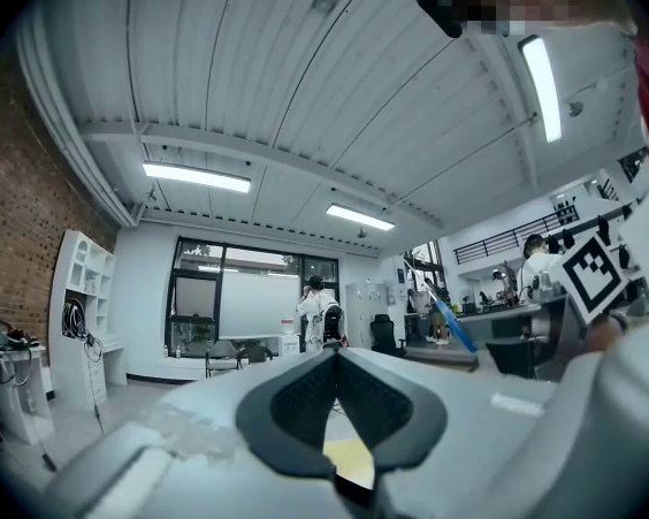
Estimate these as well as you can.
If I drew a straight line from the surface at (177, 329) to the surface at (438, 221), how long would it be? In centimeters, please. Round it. 511
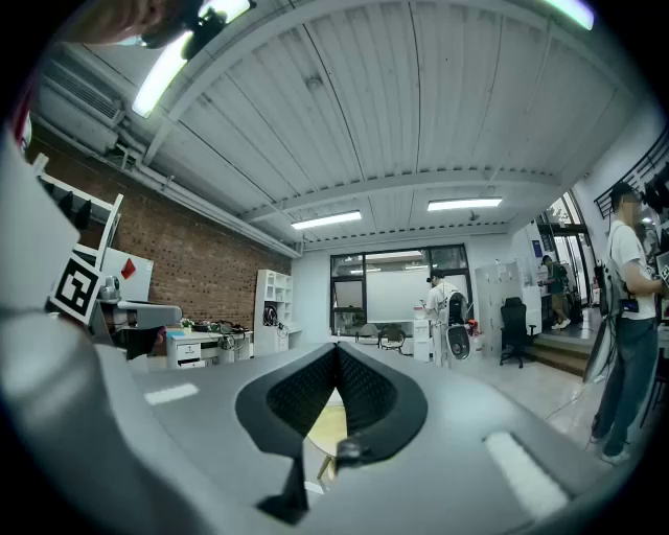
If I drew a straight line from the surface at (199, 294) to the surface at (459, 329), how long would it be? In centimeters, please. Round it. 362
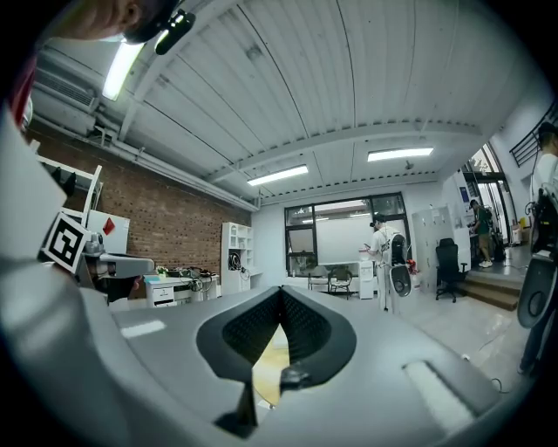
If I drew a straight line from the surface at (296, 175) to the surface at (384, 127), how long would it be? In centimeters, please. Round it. 190
